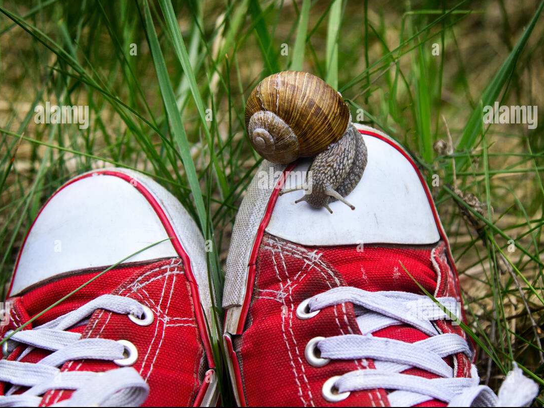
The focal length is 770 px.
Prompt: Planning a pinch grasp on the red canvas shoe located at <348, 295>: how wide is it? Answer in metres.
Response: 0.109 metres, roughly.

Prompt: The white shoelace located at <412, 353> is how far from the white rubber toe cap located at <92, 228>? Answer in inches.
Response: Roughly 5.7 inches in a straight line.

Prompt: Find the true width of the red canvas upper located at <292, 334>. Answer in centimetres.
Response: 9.2 centimetres, roughly.

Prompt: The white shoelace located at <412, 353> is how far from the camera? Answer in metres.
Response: Somewhere near 0.295 metres.

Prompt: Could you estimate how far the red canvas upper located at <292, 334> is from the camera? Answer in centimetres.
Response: Close to 29.8 centimetres.

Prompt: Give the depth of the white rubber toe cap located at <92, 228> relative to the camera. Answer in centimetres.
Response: I'd estimate 33.0 centimetres.

